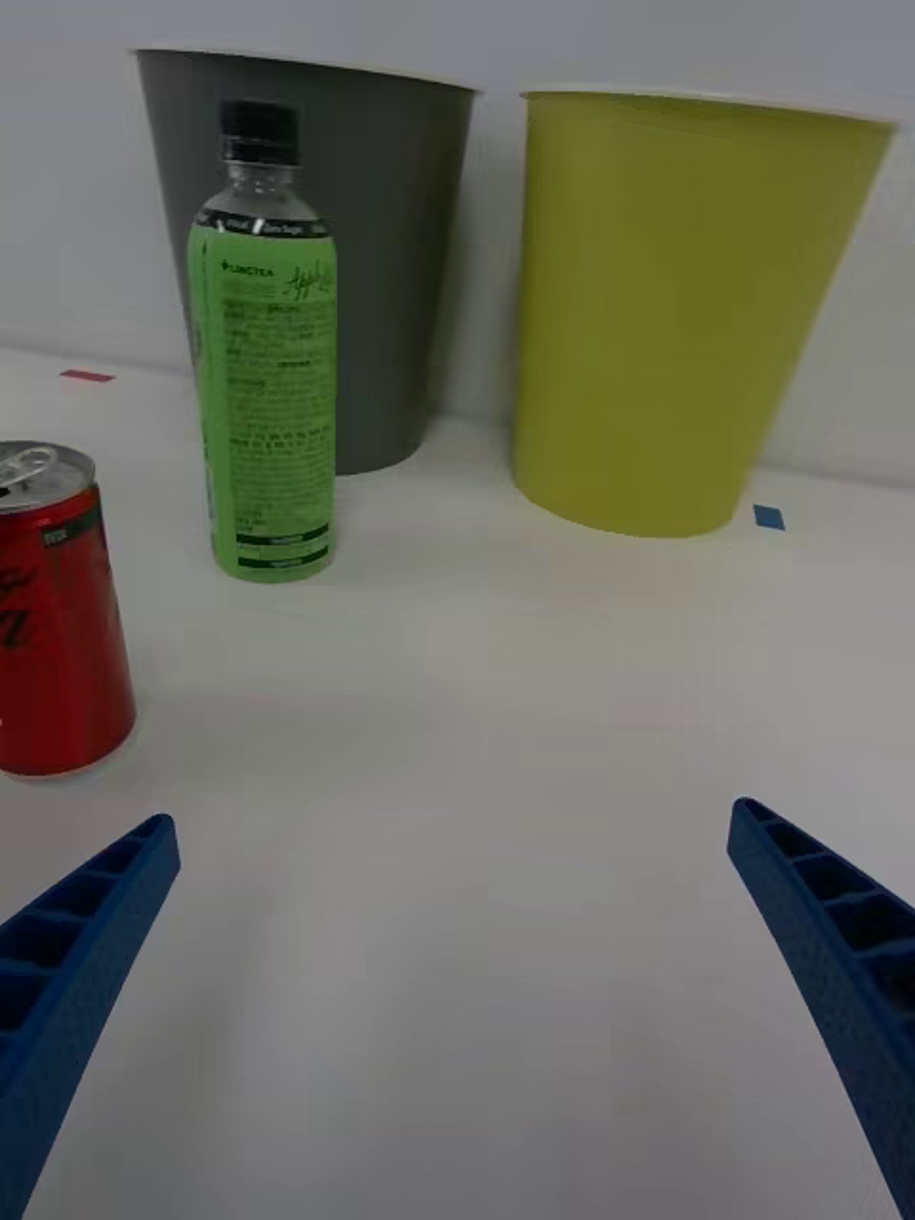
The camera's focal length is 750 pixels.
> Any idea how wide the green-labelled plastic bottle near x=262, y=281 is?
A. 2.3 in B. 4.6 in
A
